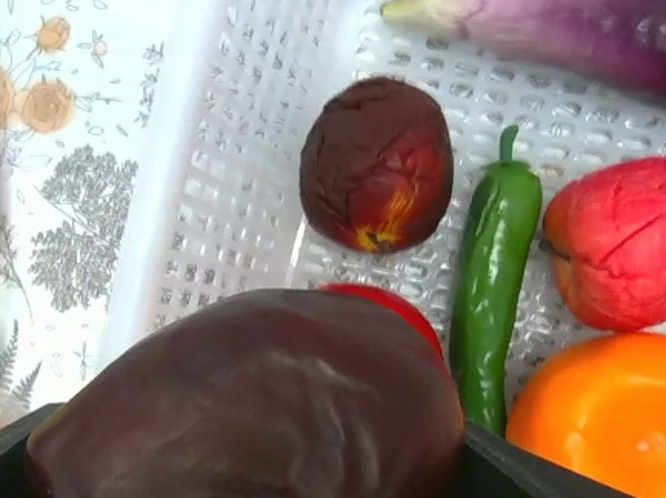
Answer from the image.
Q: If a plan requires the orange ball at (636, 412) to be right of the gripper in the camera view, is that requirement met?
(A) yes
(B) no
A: (A) yes
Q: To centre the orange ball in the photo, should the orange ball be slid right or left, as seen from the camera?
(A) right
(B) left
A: (B) left
